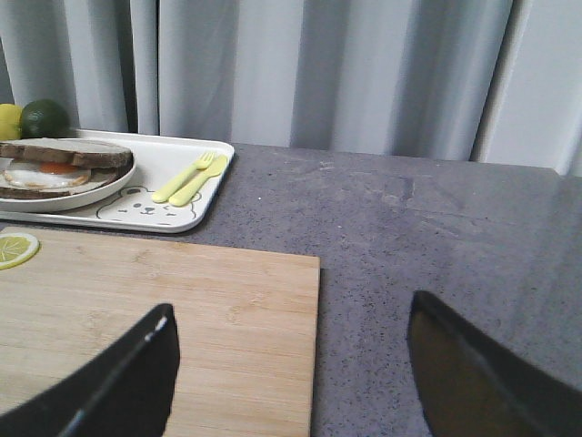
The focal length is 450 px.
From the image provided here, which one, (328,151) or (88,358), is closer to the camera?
(88,358)

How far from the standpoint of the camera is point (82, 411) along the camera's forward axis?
0.225 feet

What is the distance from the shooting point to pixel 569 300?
43.8cm

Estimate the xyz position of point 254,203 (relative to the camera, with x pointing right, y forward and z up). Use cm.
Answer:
(-4.4, 57.9, 0.6)

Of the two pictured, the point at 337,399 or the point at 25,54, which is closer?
the point at 337,399

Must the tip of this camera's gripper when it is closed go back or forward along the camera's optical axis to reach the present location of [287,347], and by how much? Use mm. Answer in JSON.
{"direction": "forward", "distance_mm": 227}

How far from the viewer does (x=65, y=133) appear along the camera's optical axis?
2.266 feet

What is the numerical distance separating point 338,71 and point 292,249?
1.192 feet

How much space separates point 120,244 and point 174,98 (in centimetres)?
36.2

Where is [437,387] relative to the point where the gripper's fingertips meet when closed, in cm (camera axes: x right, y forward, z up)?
(2.9, -2.0, -0.6)

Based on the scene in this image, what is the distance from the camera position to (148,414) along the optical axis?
91 millimetres

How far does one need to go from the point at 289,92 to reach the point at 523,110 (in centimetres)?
36.1

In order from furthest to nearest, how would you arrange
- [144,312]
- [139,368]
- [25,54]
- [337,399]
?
1. [25,54]
2. [144,312]
3. [337,399]
4. [139,368]

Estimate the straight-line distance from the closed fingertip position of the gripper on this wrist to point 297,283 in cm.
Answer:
29.8

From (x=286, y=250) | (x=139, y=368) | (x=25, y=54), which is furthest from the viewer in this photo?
(x=25, y=54)

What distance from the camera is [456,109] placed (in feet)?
2.379

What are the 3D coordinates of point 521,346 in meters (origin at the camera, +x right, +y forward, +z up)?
(0.197, 0.381, -0.117)

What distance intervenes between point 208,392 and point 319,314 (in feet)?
0.425

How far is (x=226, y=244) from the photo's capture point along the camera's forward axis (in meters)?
0.489

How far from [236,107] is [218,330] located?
51.7 cm

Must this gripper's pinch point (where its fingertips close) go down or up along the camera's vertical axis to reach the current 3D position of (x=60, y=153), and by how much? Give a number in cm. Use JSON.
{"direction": "up", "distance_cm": 9.6}

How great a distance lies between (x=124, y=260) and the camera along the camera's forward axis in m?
0.427

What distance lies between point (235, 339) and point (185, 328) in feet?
0.138

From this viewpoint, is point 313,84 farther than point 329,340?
Yes

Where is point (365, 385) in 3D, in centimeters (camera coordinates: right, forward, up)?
(5.7, 33.6, -13.2)

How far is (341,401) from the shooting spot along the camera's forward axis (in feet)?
1.059

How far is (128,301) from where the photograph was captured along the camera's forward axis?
37.9cm
